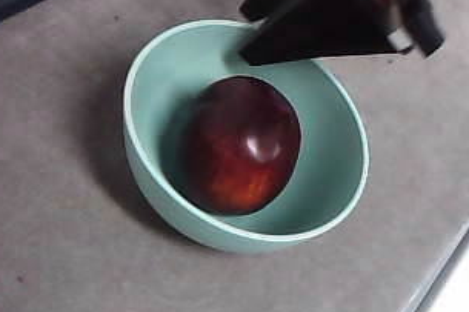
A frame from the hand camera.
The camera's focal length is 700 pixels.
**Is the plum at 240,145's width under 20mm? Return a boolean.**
false

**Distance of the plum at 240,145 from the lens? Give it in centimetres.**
31.5

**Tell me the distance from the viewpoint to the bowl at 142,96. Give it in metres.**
0.334

